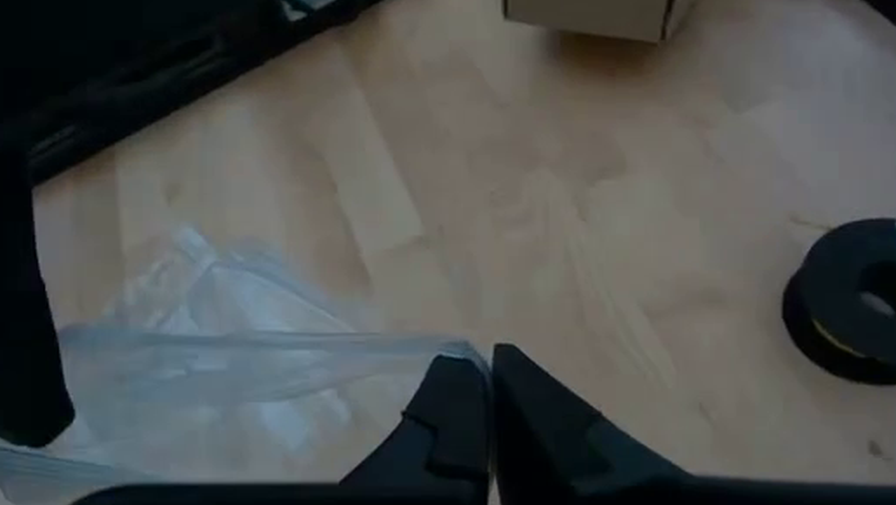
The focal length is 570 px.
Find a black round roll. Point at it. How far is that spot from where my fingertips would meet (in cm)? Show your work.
Where the fingertips would meet: pixel (481, 368), depth ≈ 10.9 cm
Black round roll: pixel (870, 323), depth ≈ 23.4 cm
Ahead = object depth − fingertip depth = 23.4 − 10.9 = 12.5 cm
Right of the fingertips ≈ 17.5 cm
Down from the fingertips ≈ 0.3 cm
Straight-line distance = √(ahead² + right² + down²) = √(12.5² + 17.5² + 0.3²) = 21.5 cm
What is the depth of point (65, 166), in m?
0.472
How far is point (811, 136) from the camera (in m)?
0.312
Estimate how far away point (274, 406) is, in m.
0.326
